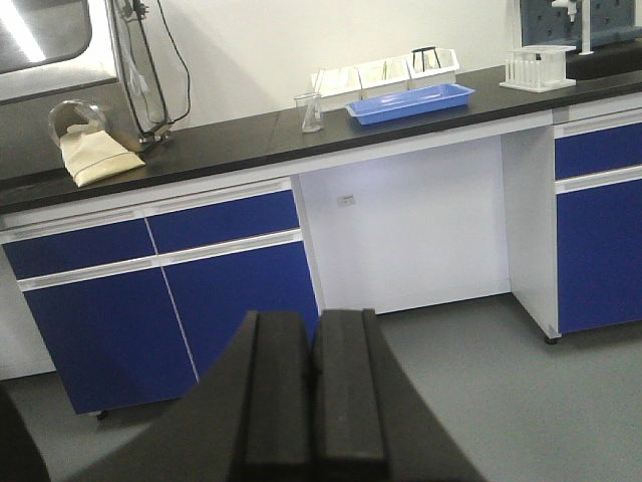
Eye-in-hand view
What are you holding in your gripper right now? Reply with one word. Nothing
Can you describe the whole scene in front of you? A long dark countertop runs along a pale wall, with blue-fronted cabinets below it and an open white space between them. On the counter are a folded cream-coloured item, a clear beaker-like container, a blue tray and some white racks or bins. The floor is grey, and dark gripper fingers stick up from the bottom of the view.
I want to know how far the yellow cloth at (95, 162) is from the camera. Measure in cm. 128 cm.
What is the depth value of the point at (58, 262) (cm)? 131 cm.
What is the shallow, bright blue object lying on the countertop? A plastic tray
